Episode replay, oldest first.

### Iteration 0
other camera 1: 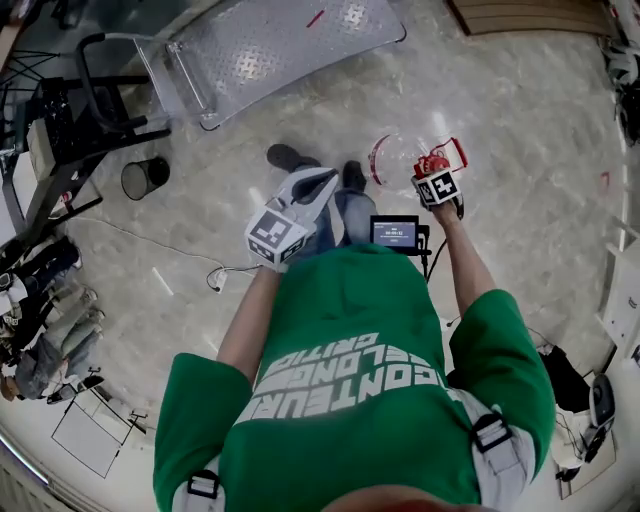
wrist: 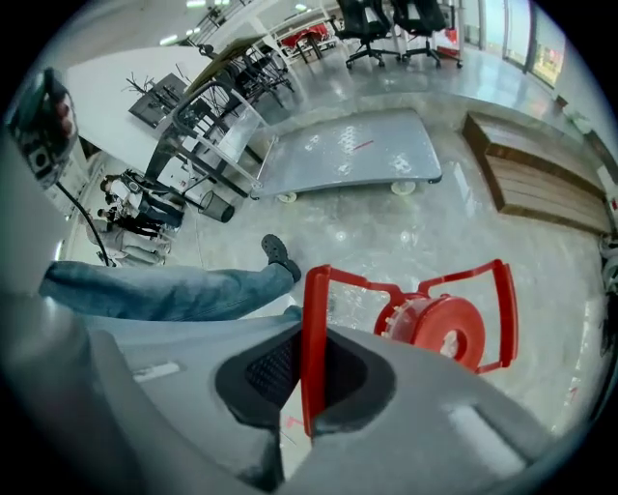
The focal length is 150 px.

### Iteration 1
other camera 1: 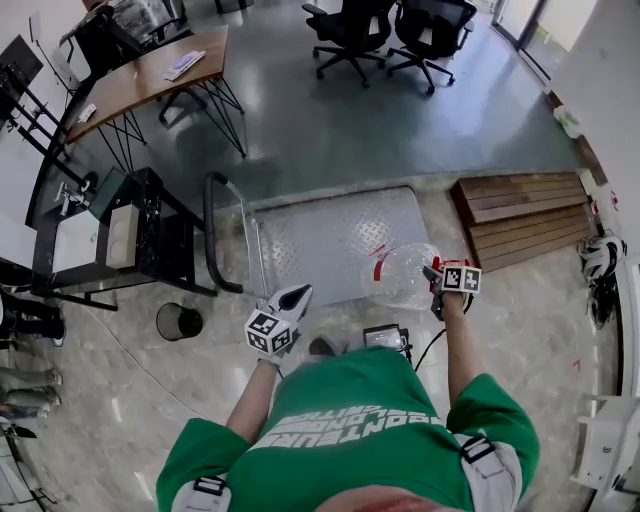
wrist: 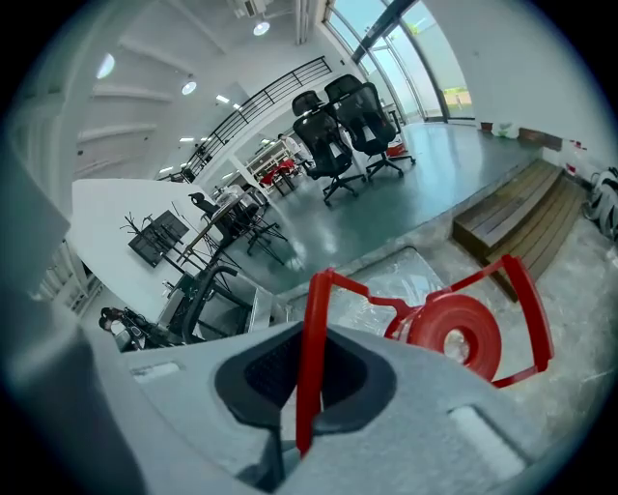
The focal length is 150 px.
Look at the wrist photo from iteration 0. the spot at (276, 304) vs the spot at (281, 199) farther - The spot at (281, 199)
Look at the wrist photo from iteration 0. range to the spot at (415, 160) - 52.5cm
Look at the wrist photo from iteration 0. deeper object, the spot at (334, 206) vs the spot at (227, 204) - The spot at (227, 204)
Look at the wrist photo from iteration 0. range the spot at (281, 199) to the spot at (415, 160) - 85.0cm
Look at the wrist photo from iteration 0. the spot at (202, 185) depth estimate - 198.2cm
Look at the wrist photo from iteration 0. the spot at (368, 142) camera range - 66.3cm
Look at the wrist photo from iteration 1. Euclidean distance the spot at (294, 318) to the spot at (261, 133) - 684.3cm
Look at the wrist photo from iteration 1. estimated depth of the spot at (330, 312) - 93.8cm
